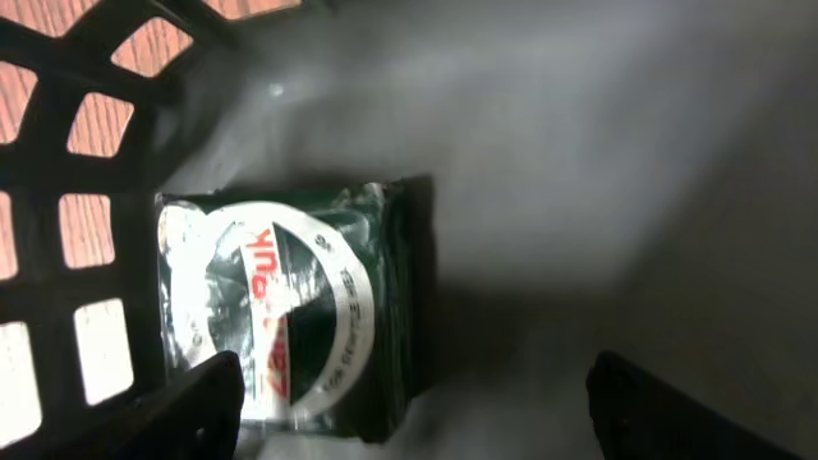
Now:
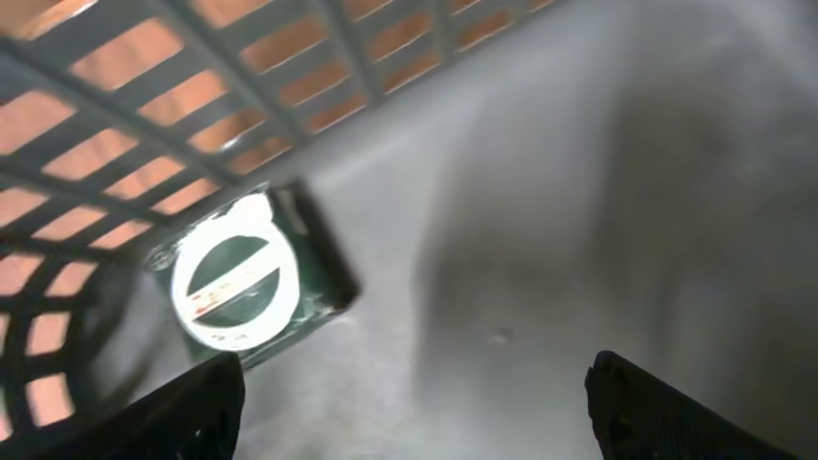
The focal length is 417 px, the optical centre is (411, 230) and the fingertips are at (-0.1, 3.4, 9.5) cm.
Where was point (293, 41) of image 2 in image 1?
out of view
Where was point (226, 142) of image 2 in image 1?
out of view
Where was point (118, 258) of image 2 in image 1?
[227, 43]
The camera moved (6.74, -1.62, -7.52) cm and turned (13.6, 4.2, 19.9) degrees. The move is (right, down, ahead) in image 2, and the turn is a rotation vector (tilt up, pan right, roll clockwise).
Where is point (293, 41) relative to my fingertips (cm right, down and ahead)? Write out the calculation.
Match in image 1: out of view, so can't triangulate
Depth ~ 13.4 cm
Right of the camera = (x - centre x) * depth / focal length = (293 - 411) * 13.4 / 417 = -3.8 cm
Down from the camera = (y - centre y) * depth / focal length = (41 - 230) * 13.4 / 417 = -6.1 cm
From the fingertips = (right, down, depth) - fingertips = (-3.8, -6.1, 13.4) - (-0.1, 3.4, 9.5) = (-3.7, -9.5, 3.9) cm
Between the fingers? no
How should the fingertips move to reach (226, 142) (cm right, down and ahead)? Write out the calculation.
Match in image 1: out of view, so can't triangulate
Depth ~ 16.5 cm
Right of the camera = (x - centre x) * depth / focal length = (226 - 411) * 16.5 / 417 = -7.3 cm
Down from the camera = (y - centre y) * depth / focal length = (142 - 230) * 16.5 / 417 = -3.5 cm
From the fingertips = (right, down, depth) - fingertips = (-7.3, -3.5, 16.5) - (-0.1, 3.4, 9.5) = (-7.2, -6.9, 7.0) cm
Between the fingers? no
